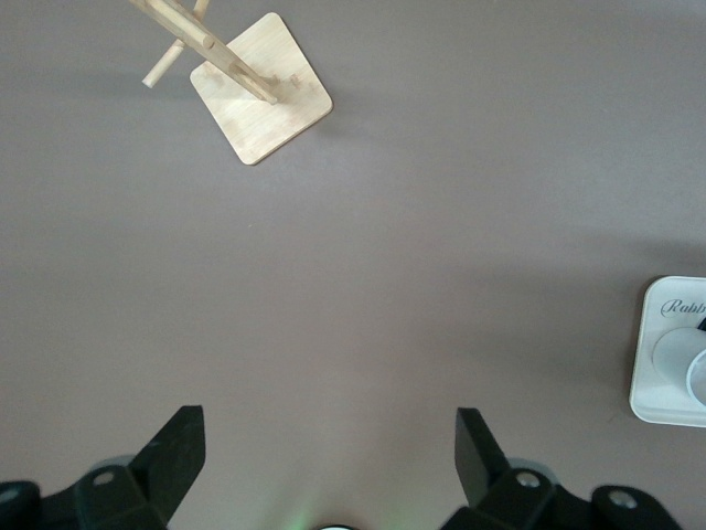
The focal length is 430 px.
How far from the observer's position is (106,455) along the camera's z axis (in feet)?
2.445

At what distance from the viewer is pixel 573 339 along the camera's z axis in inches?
25.00

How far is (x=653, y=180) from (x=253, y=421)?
2.316 ft

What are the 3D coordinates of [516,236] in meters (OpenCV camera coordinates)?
(0.234, -0.048, 0.622)

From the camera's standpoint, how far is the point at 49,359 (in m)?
0.729

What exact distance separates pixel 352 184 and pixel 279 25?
246 millimetres

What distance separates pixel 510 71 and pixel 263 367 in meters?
0.575

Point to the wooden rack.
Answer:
[261, 103]

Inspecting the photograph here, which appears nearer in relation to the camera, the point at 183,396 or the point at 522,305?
the point at 522,305

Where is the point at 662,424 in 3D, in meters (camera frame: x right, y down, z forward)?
(0.462, 0.233, 0.639)

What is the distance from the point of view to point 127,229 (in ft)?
2.234

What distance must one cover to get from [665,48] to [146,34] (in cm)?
73.3

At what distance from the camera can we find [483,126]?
0.605 metres

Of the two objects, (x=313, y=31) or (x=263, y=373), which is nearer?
(x=313, y=31)

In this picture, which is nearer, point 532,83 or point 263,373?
point 532,83

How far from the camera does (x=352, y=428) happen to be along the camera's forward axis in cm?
69.1

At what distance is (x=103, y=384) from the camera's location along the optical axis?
72.6 cm

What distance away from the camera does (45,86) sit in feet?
2.168
